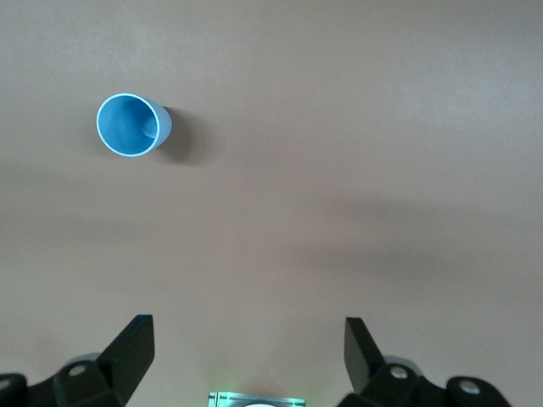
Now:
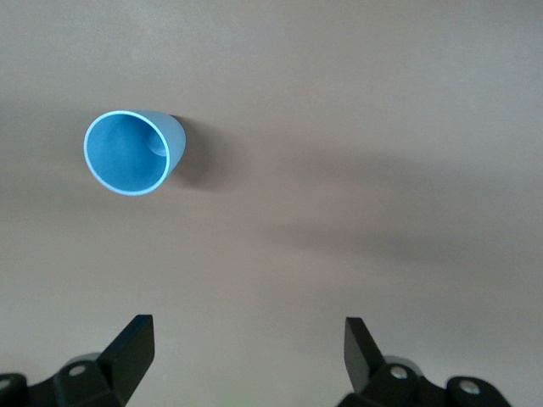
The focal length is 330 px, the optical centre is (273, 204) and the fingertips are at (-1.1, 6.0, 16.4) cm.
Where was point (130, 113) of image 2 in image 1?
[133, 95]
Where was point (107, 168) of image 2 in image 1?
[112, 138]
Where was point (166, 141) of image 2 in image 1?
[158, 119]
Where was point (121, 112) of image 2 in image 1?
[127, 94]
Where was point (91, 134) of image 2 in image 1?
[102, 111]
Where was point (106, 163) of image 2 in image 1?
[111, 135]
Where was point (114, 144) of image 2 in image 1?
[117, 123]
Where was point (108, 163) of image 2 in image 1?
[112, 135]
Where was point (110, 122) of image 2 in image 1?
[117, 103]
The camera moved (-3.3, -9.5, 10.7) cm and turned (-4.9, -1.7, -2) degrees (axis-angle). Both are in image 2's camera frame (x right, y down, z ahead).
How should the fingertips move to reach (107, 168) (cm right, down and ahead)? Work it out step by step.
Same point in image 1: (112, 138)
Lens distortion: small
Corrected for the turn = (112, 138) rotated by (4.9, 1.7, 2) degrees = (124, 104)
Shift in y = 104 - 168 = -64 px
Pixels from centre = 104 - 204 = -100 px
Depth = (focal length * move down - pixels from centre * move ahead) / shift = (330 * (-9.5) - (-100) * 10.7) / (-64) = (-3135 - (-1070)) / (-64) = -2065 / (-64) = 32.3 cm
Right of the camera: about -16.5 cm
Down from the camera: about -3.6 cm
Offset = (right, down, depth) - fingertips = (-16.5, -3.6, 32.3) - (-1.1, 6.0, 16.4) = (-15.4, -9.6, 15.9) cm
Between the fingers? no
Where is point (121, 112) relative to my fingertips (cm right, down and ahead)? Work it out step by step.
Same point in image 1: (127, 94)
Lens distortion: small
Corrected for the turn = (127, 94) rotated by (4.9, 1.7, 2) degrees = (138, 58)
Shift in y = 58 - 112 = -54 px
Pixels from centre = 58 - 204 = -146 px
Depth = (focal length * move down - pixels from centre * move ahead) / shift = (330 * (-9.5) - (-146) * 10.7) / (-54) = (-3135 - (-1562.2)) / (-54) = -1572.8 / (-54) = 29.1 cm
Right of the camera: about -13.5 cm
Down from the camera: about -8.2 cm
Offset = (right, down, depth) - fingertips = (-13.5, -8.2, 29.1) - (-1.1, 6.0, 16.4) = (-12.4, -14.2, 12.7) cm
Between the fingers? no
